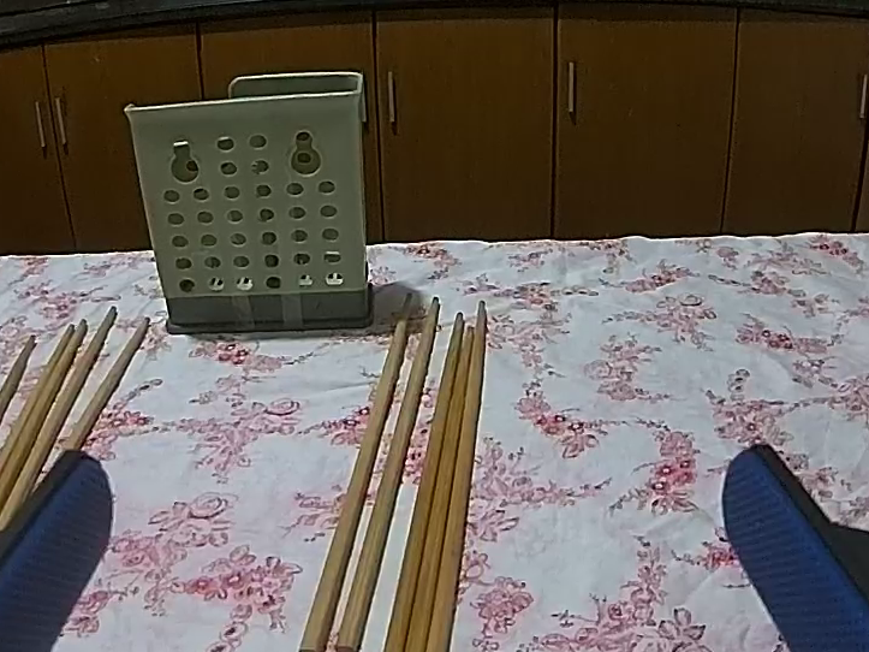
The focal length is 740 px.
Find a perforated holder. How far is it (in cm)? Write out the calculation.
Location: (248, 182)
Opposite edges: (145, 205), (363, 199)
Size in pixels = sqrt((363 - 145)^2 + (205 - 199)^2) = 218 px
True size: about 12.7 cm
Distance from the camera = focal length * true size / size in pixels = 740 * 12.7 / 218 = 43.1 cm
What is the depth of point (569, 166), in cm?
157.5
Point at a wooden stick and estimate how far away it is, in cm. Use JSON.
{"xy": [321, 616], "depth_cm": 24.1}
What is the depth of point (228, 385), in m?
0.38
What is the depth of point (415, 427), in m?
0.35
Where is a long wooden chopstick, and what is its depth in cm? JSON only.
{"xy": [448, 372], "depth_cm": 38.2}
